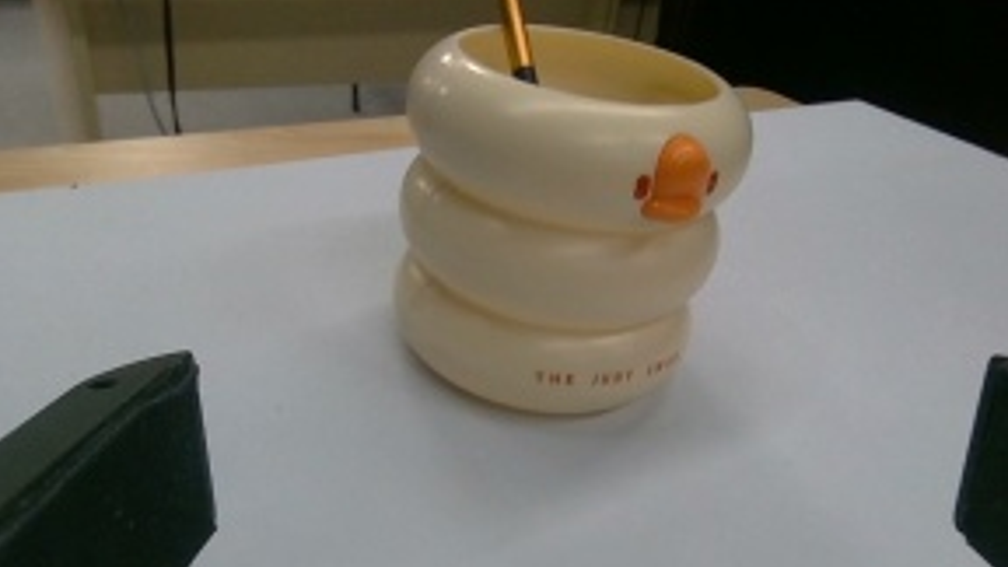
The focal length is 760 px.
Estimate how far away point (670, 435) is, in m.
0.245
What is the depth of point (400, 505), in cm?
20.6
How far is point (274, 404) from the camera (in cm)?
23.2
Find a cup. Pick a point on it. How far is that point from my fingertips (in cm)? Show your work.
Where the fingertips would meet: pixel (573, 414), depth ≈ 11.2 cm
Cup: pixel (572, 173), depth ≈ 19.1 cm
Forward = object depth - fingertip depth = 19.1 - 11.2 = 7.9 cm
Right of the fingertips ≈ 0.7 cm
Down from the fingertips ≈ -5.6 cm
Total distance = √(forward² + right² + down²) = √(7.9² + 0.7² + (-5.6)²) = 9.7 cm
